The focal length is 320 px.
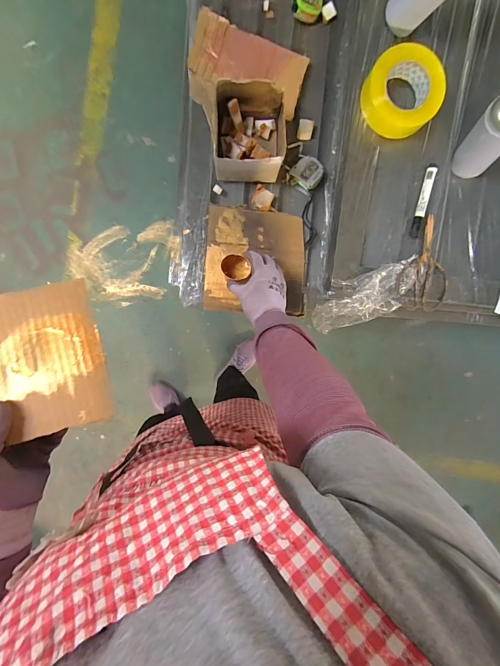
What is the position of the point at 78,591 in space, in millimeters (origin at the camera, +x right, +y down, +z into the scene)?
(-108, 163, 198)

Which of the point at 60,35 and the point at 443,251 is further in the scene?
the point at 60,35

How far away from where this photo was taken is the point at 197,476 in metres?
0.256

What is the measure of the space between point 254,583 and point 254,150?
69.1 cm

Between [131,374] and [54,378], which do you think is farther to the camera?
[131,374]

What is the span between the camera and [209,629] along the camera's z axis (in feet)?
0.572

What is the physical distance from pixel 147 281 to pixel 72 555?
46.24 inches

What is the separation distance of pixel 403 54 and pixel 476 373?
52.18 inches

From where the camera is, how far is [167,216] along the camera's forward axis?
1280mm

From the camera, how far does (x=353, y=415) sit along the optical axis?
0.334 m

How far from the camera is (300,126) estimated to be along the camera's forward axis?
66.6 centimetres

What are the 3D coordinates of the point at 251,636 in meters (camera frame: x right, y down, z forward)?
(0.001, 0.154, 0.160)

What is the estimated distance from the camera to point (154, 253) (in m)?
1.285

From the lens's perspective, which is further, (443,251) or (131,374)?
(131,374)

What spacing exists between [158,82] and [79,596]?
4.924 feet

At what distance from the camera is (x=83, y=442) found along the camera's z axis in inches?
53.50

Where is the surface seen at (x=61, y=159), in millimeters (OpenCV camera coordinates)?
(-749, -690, 1252)

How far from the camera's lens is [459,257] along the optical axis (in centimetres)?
61.8

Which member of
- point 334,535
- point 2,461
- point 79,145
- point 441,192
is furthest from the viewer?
point 79,145

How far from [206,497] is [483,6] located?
93.0 centimetres

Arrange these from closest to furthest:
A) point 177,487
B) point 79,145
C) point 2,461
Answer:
point 177,487, point 2,461, point 79,145

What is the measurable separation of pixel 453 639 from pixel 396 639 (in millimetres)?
25

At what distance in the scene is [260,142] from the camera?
0.665 metres
